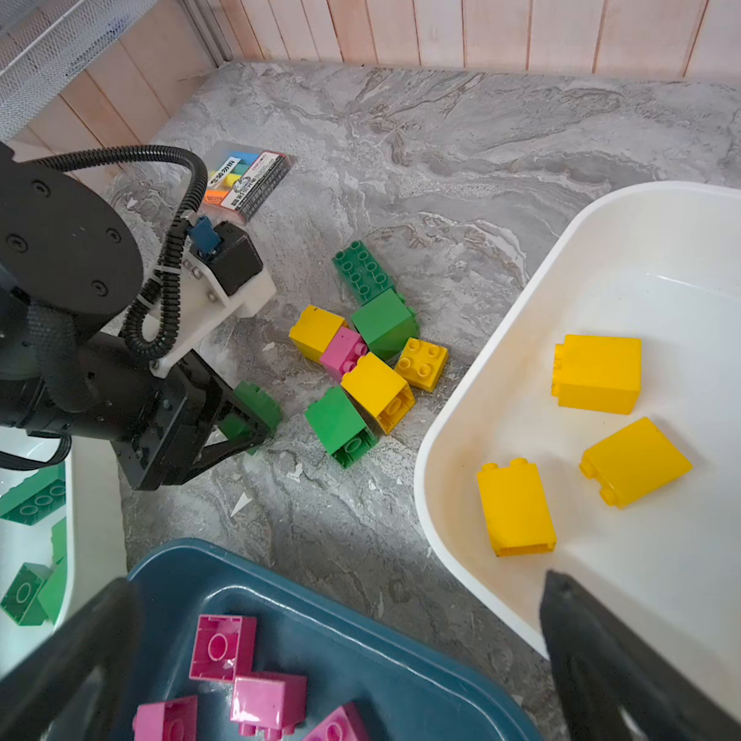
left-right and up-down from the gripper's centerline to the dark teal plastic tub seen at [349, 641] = Right 0.010 meters, down 0.162 meters.
